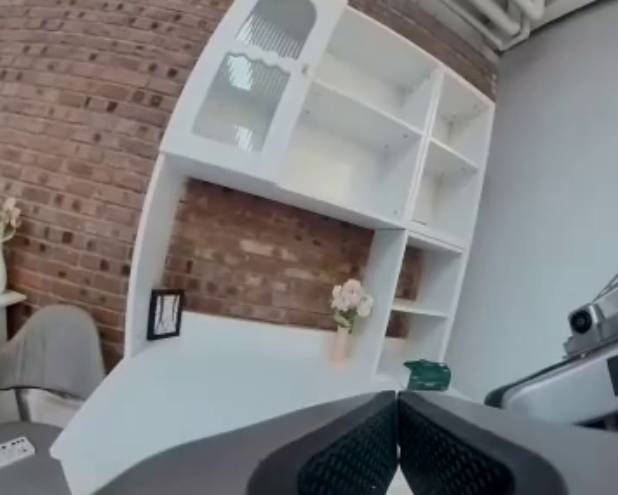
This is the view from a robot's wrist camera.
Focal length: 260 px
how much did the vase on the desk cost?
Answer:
i can't tell what the vase cost from a photo.
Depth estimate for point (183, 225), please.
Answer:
About 0.941 m
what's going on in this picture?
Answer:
a tilted view from a gripper camera shows a white desk with shelves above it against a brick wall, with a vase of pale flowers, a small black-framed picture and a dark green item on it, plus a grey chair off to the left.
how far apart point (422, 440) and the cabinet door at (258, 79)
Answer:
About 0.805 m
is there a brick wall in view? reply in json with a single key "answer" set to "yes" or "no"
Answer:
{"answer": "yes"}
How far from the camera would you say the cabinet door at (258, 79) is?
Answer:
About 0.666 m
